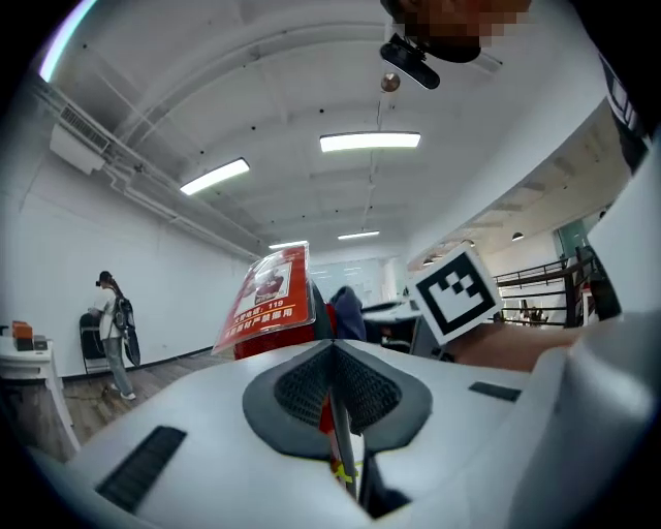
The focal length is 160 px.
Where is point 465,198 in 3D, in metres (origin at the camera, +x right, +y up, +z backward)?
(2.497, 1.228, -2.270)

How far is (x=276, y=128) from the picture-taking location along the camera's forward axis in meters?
2.02

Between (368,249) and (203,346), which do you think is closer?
(203,346)

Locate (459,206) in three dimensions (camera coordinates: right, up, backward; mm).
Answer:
(2514, 1153, -2480)

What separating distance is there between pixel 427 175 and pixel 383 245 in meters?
2.98

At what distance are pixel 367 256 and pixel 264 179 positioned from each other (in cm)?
420.8

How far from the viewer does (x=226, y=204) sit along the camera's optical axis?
3579mm

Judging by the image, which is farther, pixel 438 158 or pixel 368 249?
pixel 368 249

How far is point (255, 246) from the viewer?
5582mm

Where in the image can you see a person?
(112, 331)

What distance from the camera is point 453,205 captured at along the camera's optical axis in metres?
2.61

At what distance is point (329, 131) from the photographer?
2.21 metres

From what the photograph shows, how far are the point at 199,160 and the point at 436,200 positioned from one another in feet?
16.86

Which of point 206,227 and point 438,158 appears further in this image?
point 206,227

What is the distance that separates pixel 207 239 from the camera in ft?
11.80

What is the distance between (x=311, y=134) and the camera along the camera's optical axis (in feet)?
7.38

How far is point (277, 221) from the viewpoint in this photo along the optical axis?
489.5 cm

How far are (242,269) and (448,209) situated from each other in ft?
21.12

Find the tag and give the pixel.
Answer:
(271,294)
